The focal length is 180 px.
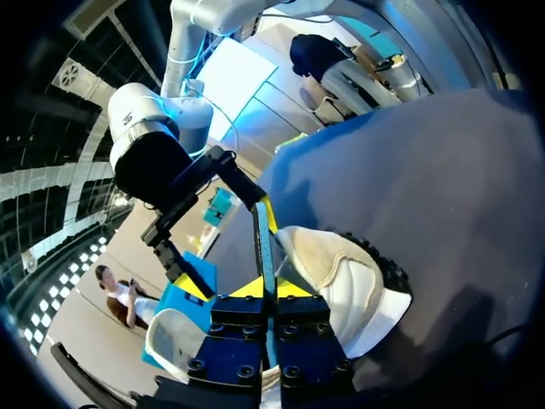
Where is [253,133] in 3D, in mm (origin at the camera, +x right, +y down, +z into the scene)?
(-209, -882, 1982)

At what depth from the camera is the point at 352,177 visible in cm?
28.6

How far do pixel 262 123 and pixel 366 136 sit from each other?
1.86 metres

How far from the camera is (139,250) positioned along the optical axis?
1.93 meters

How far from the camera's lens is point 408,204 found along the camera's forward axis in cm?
16.2

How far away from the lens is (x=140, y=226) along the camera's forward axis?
6.907 feet

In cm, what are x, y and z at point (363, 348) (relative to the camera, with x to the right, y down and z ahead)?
(7.7, 11.7, 10.1)

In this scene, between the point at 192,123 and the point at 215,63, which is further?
the point at 215,63

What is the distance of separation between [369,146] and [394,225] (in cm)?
18.4

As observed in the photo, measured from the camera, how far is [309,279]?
9.2cm

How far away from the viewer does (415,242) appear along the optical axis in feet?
0.44

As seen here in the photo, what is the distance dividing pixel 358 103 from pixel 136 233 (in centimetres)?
299.2

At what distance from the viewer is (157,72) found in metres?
3.38

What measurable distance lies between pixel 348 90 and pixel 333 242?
145.4 cm

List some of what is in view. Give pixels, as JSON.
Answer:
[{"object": "insole", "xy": [263, 248]}]

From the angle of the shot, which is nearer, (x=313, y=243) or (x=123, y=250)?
(x=313, y=243)

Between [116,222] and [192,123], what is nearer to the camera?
[192,123]

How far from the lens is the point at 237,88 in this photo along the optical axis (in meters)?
1.51
